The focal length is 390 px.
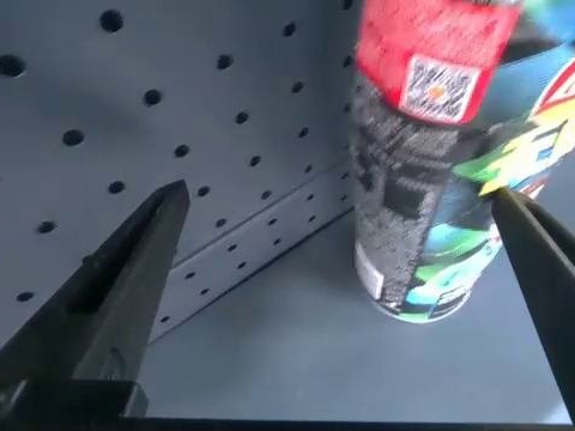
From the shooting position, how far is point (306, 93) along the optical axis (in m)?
0.164

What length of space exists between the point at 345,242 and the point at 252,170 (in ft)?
0.323

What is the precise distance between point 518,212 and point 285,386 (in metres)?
0.153

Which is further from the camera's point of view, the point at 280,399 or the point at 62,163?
the point at 280,399

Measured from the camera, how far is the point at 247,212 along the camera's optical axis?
0.196m

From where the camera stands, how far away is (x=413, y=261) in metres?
0.143

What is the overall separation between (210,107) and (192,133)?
12 millimetres

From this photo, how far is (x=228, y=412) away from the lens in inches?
8.08

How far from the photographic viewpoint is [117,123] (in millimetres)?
126

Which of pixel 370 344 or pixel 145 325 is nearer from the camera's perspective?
pixel 145 325

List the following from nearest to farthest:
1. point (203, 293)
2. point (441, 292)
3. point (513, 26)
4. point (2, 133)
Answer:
point (513, 26), point (2, 133), point (441, 292), point (203, 293)

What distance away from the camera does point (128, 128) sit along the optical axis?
0.129m

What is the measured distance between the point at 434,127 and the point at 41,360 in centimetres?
9.7

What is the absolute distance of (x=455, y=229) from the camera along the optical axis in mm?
127

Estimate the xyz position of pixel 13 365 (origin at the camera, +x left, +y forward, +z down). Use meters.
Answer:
(0.046, 0.068, 0.025)

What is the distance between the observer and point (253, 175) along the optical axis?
0.590 ft

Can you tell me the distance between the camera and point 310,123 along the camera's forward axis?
178 millimetres

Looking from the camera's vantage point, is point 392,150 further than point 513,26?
Yes

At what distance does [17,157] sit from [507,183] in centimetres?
14.2

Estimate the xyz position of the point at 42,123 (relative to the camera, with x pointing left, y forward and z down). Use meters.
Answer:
(0.068, 0.113, -0.025)

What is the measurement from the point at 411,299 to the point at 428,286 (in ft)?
0.044

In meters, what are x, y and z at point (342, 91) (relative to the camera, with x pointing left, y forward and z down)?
(-0.025, 0.176, -0.056)

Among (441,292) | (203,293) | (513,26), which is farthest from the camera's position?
(203,293)
